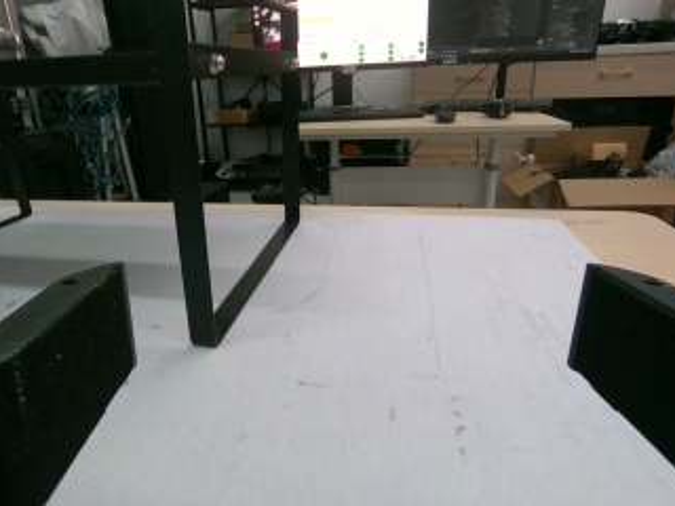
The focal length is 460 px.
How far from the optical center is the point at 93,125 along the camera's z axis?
6.658ft

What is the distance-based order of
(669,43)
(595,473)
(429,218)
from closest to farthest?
(595,473)
(429,218)
(669,43)

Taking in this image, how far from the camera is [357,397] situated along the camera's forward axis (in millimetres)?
208

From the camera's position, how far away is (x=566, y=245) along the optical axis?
37.1cm

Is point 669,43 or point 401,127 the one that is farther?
point 669,43

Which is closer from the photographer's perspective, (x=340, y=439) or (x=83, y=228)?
(x=340, y=439)

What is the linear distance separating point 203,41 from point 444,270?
328.1 centimetres

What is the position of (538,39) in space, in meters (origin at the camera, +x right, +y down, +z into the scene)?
(0.619, -0.662, 1.449)

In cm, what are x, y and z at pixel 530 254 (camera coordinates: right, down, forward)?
(14.6, 0.1, 35.7)

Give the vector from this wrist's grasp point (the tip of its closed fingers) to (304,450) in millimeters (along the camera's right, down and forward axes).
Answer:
(-14, 69, 66)

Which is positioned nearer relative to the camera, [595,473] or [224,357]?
[595,473]

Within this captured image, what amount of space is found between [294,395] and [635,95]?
8.060 feet

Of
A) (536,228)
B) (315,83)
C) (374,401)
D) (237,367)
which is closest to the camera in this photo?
(374,401)

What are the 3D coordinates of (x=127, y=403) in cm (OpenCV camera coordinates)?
(-9.5, 6.8, 20.0)

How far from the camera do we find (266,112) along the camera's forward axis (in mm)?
2964

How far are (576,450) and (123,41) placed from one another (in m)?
2.504

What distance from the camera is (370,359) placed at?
23.3 centimetres

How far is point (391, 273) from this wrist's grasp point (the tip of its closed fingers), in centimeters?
21.8

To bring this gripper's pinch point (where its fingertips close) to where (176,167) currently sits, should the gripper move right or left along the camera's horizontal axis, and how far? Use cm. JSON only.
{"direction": "left", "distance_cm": 7.5}

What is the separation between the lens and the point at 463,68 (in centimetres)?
222.2

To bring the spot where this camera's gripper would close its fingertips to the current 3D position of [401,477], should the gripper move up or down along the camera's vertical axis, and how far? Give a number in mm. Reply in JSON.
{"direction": "down", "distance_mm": 74}

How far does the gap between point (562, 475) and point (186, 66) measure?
0.708ft

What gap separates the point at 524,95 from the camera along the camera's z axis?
2204mm

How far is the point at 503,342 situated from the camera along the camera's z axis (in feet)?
0.814

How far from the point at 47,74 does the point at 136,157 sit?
2402mm

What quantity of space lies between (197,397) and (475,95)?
2328 millimetres

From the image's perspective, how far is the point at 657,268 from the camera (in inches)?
14.89
